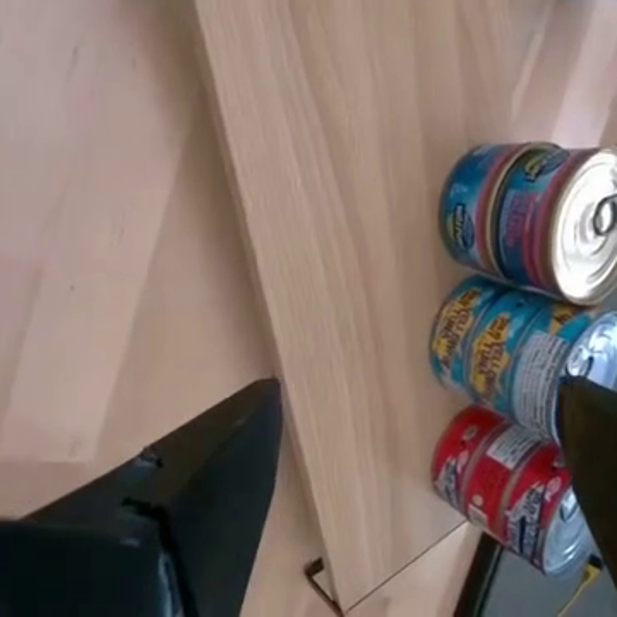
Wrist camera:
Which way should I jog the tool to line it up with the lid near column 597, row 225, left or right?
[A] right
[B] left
A
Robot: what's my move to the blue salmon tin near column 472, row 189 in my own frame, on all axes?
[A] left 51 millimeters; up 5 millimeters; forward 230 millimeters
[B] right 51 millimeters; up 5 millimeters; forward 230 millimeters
B
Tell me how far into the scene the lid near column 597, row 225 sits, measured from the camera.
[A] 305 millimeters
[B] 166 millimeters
A
